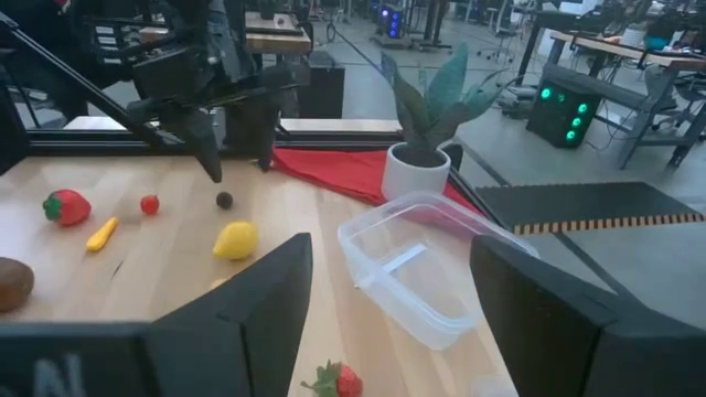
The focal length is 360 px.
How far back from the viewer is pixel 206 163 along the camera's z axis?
1.234 ft

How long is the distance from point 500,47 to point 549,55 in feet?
4.448

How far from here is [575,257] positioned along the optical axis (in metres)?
1.847

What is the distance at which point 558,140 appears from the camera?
10.216 ft

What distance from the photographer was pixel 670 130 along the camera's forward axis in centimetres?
311.8

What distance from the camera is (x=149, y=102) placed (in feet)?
1.146

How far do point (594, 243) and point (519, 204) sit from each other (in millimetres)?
448

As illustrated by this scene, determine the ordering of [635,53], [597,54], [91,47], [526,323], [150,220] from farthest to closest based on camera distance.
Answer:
[597,54]
[635,53]
[91,47]
[150,220]
[526,323]

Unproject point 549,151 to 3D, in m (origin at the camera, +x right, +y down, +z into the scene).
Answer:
(1.684, -0.367, 3.012)

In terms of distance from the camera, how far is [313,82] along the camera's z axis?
7.840 ft

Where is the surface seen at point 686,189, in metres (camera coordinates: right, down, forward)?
(2.492, -0.041, 2.622)

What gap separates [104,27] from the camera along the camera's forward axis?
5.422 ft

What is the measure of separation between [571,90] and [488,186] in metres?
1.369

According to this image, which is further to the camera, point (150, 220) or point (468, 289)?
point (150, 220)

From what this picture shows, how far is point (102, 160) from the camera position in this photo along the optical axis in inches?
23.75

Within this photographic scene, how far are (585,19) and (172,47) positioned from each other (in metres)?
4.174

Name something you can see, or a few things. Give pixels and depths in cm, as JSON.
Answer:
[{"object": "strawberry", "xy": [66, 206], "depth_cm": 44.0}, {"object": "small carrot", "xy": [99, 233], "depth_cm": 43.6}]

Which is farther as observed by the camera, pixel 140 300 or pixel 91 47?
pixel 91 47
